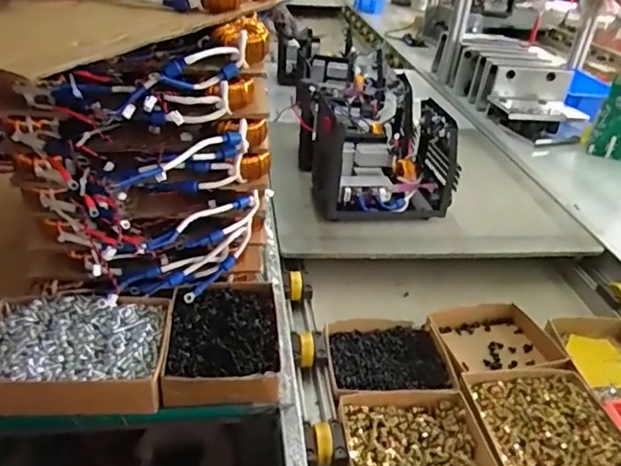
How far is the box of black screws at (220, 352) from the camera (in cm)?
65.9
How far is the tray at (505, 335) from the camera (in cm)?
82.2
